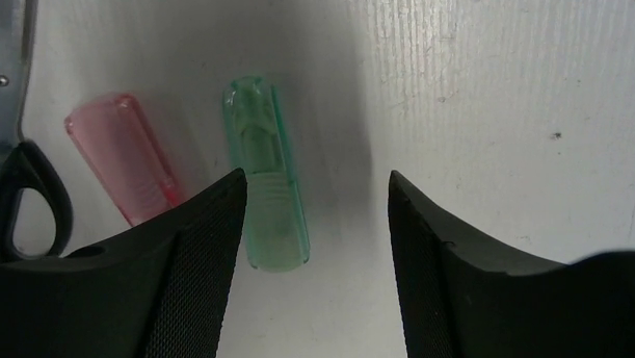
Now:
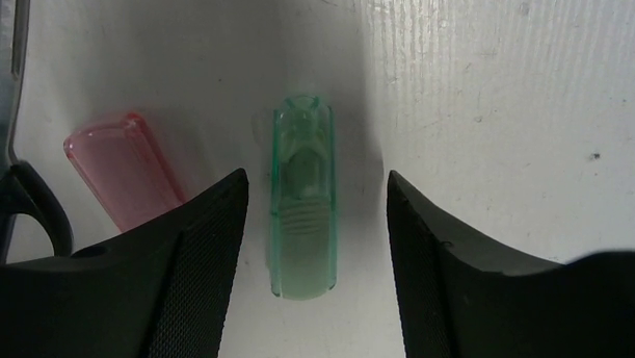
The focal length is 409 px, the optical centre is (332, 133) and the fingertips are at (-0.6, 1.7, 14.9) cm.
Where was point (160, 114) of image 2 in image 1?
[150, 96]
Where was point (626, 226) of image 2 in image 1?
[593, 205]
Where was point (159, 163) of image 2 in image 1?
[149, 140]
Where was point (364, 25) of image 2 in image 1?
[330, 12]
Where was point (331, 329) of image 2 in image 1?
[310, 305]
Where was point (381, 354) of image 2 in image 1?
[364, 333]
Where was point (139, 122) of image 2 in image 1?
[131, 102]
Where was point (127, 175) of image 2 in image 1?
[119, 149]
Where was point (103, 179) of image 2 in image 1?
[98, 152]
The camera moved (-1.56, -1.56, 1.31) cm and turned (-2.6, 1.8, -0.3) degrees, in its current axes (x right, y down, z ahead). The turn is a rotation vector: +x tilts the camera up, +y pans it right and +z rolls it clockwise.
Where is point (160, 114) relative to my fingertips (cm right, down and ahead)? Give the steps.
Match in image 1: (150, 96)
Lens distortion: small
With the camera's turn undone = (150, 96) rotated by (2.6, -1.8, 0.3) degrees = (134, 76)
Parallax in y = 76 - 114 = -38 px
Pixels from centre = 76 - 133 = -57 px
Depth = (focal length × move down - pixels from centre × move ahead) / parallax = (409 × (-1.56) - (-57) × 1.31) / (-38) = (-638.04 - (-74.67)) / (-38) = -563.37 / (-38) = 14.8 cm
Right of the camera = (x - centre x) × depth / focal length = (160 - 332) × 14.8 / 409 = -6.2 cm
Down from the camera = (y - centre y) × depth / focal length = (114 - 133) × 14.8 / 409 = -0.7 cm
Offset = (right, down, depth) - fingertips = (-6.2, -0.7, 14.8) - (-0.6, 1.7, 14.9) = (-5.6, -2.4, -0.1) cm
If I closed now, would that point be between the fingertips? no
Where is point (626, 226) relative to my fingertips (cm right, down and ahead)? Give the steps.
Match in image 1: (593, 205)
Lens distortion: small
With the camera's turn undone = (593, 205) rotated by (2.6, -1.8, 0.3) degrees = (573, 186)
Parallax in x = 573 - 626 = -53 px
Pixels from centre = 573 - 332 = 241 px
Depth = (focal length × move right - pixels from centre × move ahead) / parallax = (409 × (-1.56) - 241 × 1.31) / (-53) = (-638.04 - 315.71) / (-53) = -953.75 / (-53) = 18.0 cm
Right of the camera ≈ 13.1 cm
Down from the camera ≈ 4.2 cm
Offset = (right, down, depth) - fingertips = (13.1, 4.2, 18.0) - (-0.6, 1.7, 14.9) = (13.7, 2.5, 3.1) cm
If I closed now, would that point be between the fingertips? no
